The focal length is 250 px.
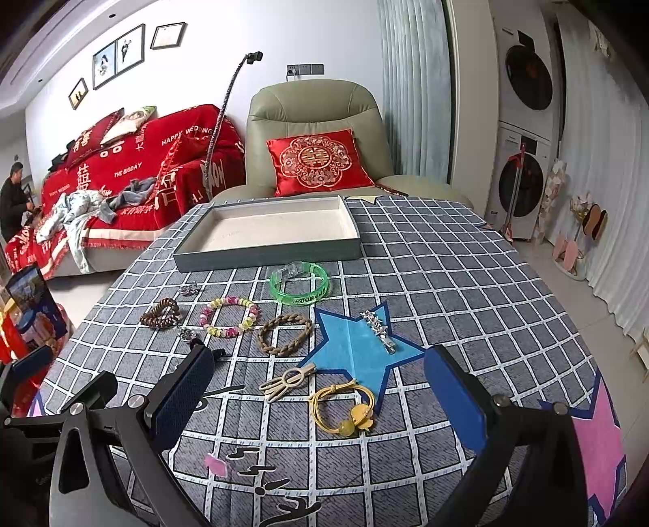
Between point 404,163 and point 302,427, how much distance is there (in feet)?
4.59

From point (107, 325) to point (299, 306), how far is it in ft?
0.97

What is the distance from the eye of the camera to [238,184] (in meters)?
1.43

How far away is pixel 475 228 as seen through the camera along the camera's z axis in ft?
1.50

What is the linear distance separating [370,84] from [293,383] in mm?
1923

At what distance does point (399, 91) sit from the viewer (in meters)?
1.09

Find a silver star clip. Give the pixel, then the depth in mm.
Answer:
[378, 330], 250 mm

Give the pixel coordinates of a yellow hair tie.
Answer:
(346,407)

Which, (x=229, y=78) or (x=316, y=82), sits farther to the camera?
(x=229, y=78)

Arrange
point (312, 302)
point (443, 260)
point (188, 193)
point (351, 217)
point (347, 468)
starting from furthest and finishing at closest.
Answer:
point (188, 193) > point (351, 217) > point (443, 260) > point (312, 302) > point (347, 468)

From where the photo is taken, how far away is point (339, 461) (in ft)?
0.49

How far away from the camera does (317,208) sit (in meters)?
0.53

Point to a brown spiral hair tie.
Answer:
(160, 314)

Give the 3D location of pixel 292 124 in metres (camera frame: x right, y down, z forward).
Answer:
(-0.132, -0.801, 1.131)

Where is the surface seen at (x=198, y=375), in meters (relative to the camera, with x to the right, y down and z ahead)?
(-0.049, 0.040, 0.088)

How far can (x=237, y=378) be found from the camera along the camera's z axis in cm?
21.4

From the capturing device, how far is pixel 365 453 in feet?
0.50

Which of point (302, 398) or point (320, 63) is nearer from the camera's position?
point (302, 398)

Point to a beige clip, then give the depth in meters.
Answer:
[285, 379], 0.210 meters

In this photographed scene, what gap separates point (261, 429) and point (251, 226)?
0.39 m

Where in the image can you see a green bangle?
(298, 284)

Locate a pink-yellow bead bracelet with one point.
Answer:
(229, 317)

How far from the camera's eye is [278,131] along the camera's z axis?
111.9 centimetres
